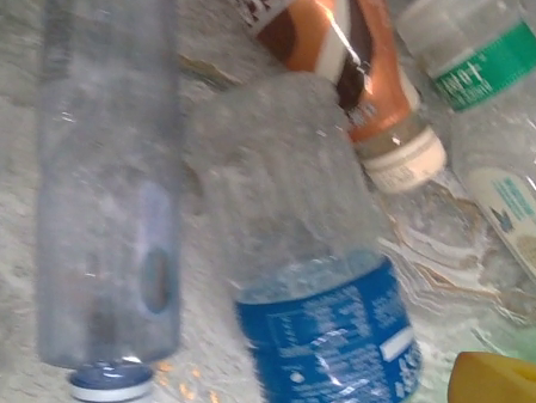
Considering the blue-labelled bottle at (326, 312) and the orange-brown bottle at (320, 1), the object farther from the gripper's fingertips is the orange-brown bottle.
Given the location of the blue cap at (112, 384), the move that brings the blue-labelled bottle at (326, 312) there in camera terms is 7.3 cm left, 2.9 cm down and 1.3 cm forward.
